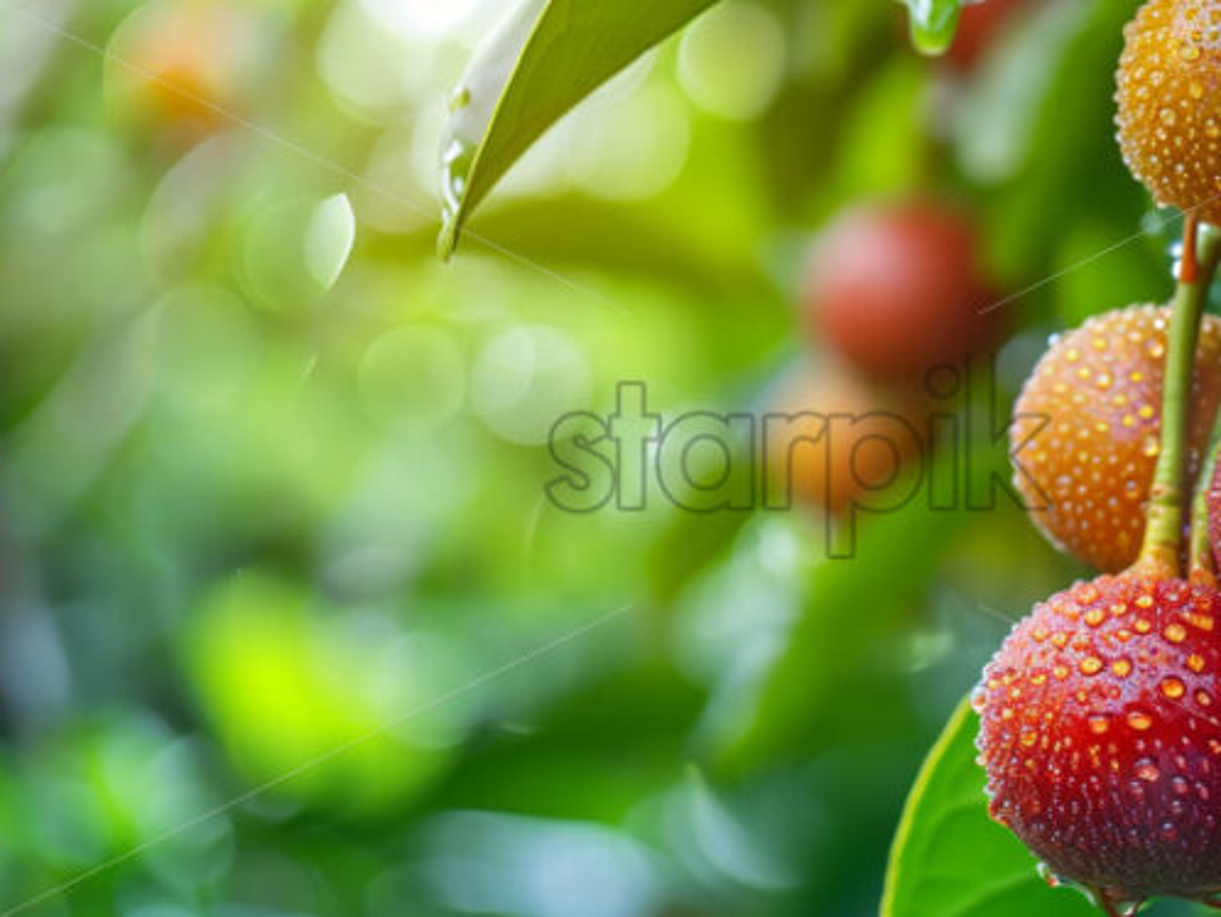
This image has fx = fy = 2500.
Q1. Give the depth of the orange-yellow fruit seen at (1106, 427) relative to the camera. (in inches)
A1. 9.3

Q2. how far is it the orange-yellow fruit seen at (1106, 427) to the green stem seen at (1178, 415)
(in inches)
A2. 0.5

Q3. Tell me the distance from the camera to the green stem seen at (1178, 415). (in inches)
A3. 8.8

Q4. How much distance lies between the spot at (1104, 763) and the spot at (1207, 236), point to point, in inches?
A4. 2.0

